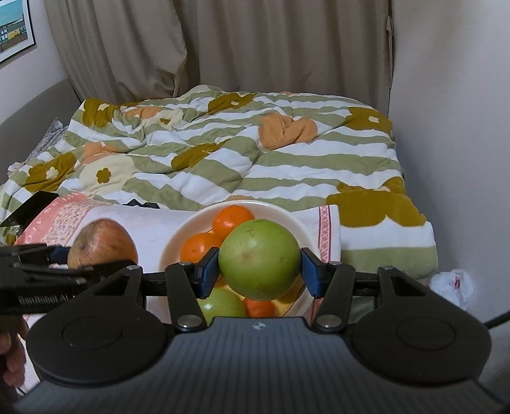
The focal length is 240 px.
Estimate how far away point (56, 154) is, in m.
0.901
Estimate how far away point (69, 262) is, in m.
0.150
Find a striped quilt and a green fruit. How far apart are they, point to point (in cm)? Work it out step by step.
Striped quilt: at (190, 151), depth: about 80.1 cm
Green fruit: at (259, 259), depth: about 11.5 cm
Gap across the image: about 30.1 cm
Depth gap = 80.1 - 11.5 = 68.6 cm
Total distance = sqrt(gap across the image^2 + depth gap^2) = sqrt(30.1^2 + 68.6^2) = 74.9 cm
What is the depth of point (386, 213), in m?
0.425
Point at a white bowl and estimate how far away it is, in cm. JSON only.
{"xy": [199, 223], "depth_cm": 32.6}
